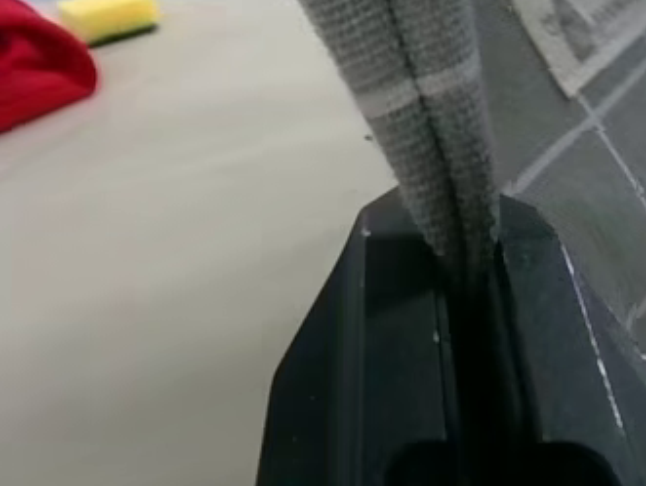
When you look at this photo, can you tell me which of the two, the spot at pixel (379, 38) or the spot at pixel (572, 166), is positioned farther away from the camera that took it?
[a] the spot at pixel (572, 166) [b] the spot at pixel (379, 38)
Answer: [a]
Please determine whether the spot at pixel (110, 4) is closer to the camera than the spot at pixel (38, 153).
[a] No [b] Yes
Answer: [a]
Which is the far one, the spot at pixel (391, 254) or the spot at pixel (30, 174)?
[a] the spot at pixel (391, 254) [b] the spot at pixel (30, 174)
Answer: [b]
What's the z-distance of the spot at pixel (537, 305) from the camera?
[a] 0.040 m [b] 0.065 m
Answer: [b]
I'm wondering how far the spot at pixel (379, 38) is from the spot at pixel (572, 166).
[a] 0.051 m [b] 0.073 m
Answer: [b]
